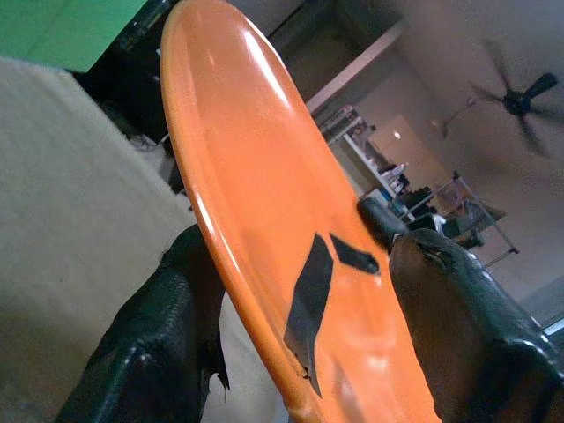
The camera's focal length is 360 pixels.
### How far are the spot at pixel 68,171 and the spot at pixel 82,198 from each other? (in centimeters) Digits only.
2.5

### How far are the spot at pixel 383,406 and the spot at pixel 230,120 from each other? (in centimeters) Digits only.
11.7

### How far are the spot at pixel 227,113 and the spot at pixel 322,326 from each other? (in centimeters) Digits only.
8.5

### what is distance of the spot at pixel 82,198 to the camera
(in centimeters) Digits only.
25.1

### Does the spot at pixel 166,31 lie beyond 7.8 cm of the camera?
Yes

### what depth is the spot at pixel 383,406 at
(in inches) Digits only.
5.0

